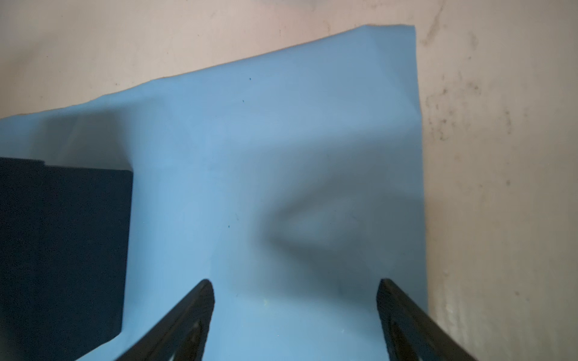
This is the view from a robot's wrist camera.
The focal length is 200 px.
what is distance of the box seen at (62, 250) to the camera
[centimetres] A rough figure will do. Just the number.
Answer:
13
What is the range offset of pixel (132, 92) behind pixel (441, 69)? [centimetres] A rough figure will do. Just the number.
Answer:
7
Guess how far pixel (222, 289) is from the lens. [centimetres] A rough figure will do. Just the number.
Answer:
13
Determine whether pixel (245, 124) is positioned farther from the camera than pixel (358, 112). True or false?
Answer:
true
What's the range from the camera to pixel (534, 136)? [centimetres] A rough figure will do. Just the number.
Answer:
9
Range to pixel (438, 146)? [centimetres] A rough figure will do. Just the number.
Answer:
10
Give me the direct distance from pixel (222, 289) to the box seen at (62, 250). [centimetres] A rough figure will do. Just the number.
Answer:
10
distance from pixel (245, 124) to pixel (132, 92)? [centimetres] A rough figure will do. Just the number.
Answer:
12
